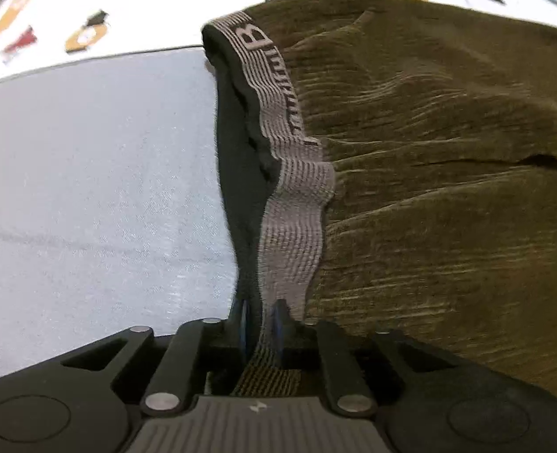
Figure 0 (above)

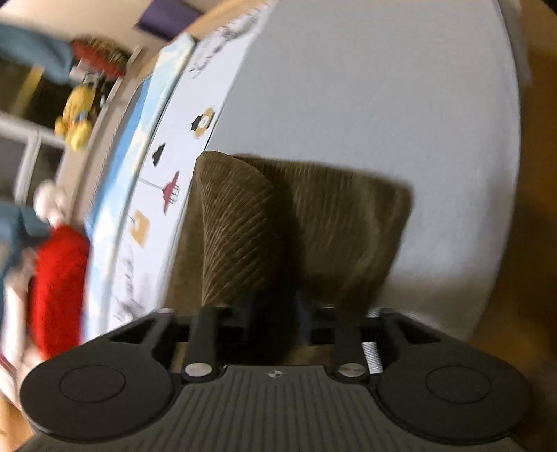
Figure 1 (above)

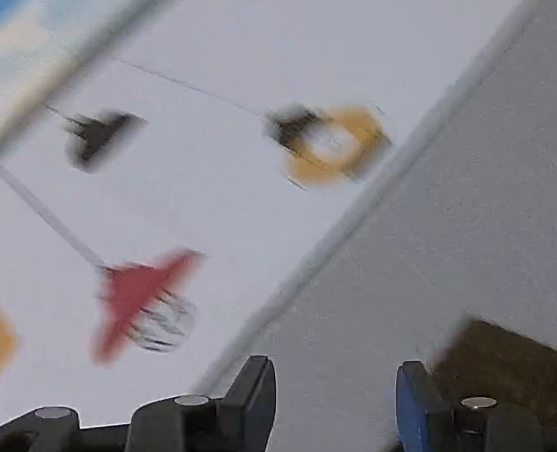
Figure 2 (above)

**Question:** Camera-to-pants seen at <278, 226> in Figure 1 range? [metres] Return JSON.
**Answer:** {"result_m": 0.175}

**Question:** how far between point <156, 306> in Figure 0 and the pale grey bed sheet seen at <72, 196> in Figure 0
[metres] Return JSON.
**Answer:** {"result_m": 0.124}

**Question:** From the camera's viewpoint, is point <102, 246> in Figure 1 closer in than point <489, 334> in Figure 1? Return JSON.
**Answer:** {"result": false}

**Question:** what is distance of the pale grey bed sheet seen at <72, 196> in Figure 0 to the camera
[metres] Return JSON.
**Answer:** {"result_m": 0.240}

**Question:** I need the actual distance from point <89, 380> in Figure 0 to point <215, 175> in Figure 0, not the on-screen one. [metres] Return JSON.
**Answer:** {"result_m": 0.198}

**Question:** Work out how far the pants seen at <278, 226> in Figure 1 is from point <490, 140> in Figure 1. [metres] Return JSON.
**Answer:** {"result_m": 0.164}

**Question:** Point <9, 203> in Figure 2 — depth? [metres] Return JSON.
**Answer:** {"result_m": 0.435}

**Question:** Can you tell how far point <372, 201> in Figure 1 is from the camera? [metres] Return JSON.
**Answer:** {"result_m": 0.165}

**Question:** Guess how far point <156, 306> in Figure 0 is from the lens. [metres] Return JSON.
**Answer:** {"result_m": 0.216}

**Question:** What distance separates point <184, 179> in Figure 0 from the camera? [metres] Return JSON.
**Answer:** {"result_m": 0.243}

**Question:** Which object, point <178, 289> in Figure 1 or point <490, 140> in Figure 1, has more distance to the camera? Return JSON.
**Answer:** {"result": "point <178, 289> in Figure 1"}

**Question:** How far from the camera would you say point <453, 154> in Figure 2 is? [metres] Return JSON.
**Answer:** {"result_m": 0.303}

